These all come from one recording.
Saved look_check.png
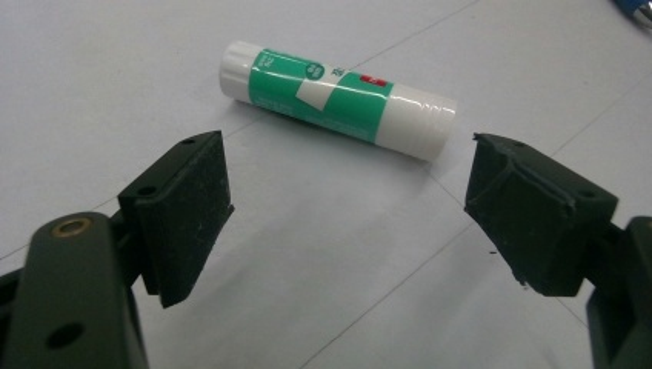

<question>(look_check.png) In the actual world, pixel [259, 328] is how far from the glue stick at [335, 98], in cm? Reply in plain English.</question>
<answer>It's about 8.7 centimetres.</answer>
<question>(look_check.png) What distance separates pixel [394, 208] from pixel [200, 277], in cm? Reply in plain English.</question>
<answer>approx 7.6 centimetres</answer>
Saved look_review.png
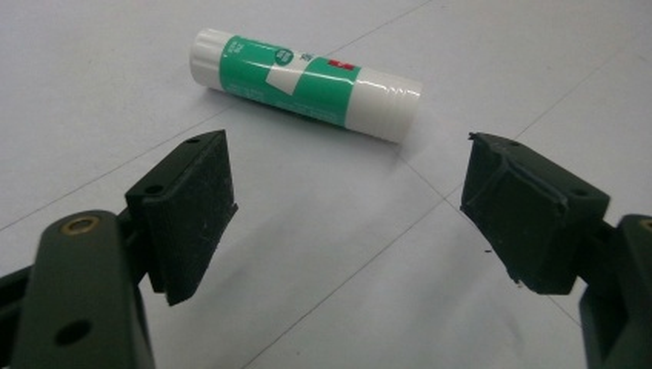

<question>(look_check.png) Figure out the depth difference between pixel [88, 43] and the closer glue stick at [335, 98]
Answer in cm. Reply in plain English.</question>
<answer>Around 4.2 centimetres deeper.</answer>
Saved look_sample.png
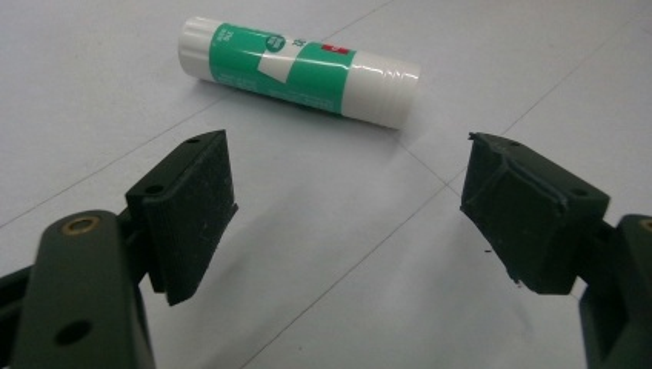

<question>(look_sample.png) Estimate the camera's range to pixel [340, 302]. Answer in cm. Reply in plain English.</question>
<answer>About 10.9 centimetres.</answer>
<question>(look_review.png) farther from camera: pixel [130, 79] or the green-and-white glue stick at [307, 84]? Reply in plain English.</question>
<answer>Pixel [130, 79] sits farther back.</answer>
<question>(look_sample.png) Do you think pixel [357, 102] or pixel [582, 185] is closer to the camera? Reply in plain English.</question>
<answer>Should be pixel [582, 185].</answer>
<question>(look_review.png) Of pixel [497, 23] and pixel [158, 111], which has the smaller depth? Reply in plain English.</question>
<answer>Looks like pixel [158, 111].</answer>
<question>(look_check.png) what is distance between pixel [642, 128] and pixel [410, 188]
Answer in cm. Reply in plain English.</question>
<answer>I'd say 11.2 centimetres.</answer>
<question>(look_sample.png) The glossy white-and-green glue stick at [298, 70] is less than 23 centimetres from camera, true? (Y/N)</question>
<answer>Y</answer>
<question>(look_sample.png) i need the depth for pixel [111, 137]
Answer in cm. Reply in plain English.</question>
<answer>I'd estimate 13.8 centimetres.</answer>
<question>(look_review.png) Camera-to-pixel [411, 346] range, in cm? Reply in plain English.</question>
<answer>Somewhere near 10.7 centimetres.</answer>
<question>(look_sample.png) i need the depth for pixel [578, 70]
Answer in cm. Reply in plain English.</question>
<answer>That's 15.5 centimetres.</answer>
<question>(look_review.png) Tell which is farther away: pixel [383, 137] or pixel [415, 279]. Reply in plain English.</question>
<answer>That's pixel [383, 137].</answer>
